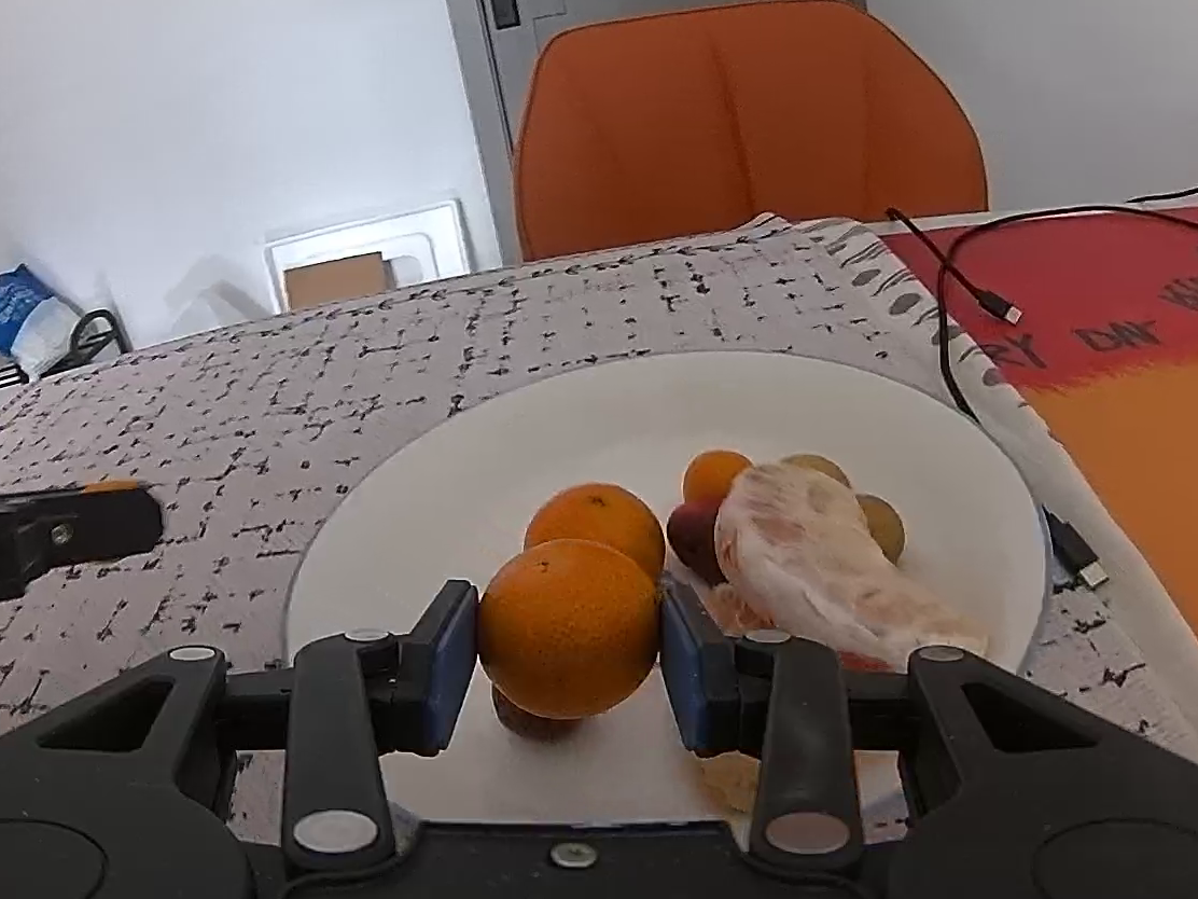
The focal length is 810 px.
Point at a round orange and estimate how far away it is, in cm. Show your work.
Location: (571, 612)
Edges: (568, 539), (568, 718)
Size in the image = 718 - 539 = 179 px
Real size ≈ 2.9 cm
Depth = focal length × real size / size in the image = 810 × 2.9 / 179 = 13.1 cm
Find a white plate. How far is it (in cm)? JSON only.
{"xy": [451, 506], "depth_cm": 26.3}
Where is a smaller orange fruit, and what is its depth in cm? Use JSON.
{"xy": [697, 492], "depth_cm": 24.5}
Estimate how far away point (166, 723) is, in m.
0.07
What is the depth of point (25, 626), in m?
0.27
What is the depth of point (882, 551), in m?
0.18
